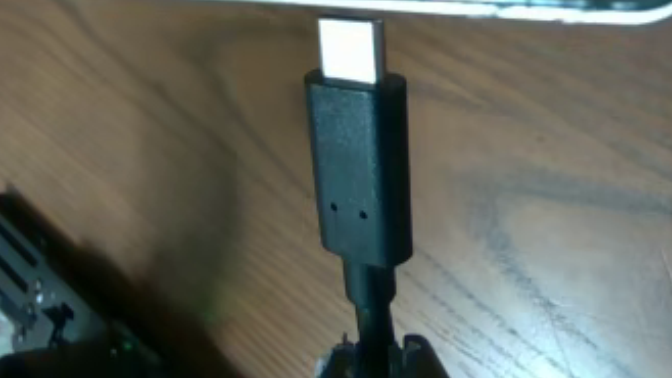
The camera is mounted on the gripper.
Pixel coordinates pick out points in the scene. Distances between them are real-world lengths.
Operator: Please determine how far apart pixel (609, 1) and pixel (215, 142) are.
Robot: ~35.7 cm
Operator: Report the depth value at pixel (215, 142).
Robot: ~39.0 cm
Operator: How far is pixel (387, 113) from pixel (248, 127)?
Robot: ~29.5 cm
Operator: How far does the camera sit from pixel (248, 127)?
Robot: ~37.6 cm
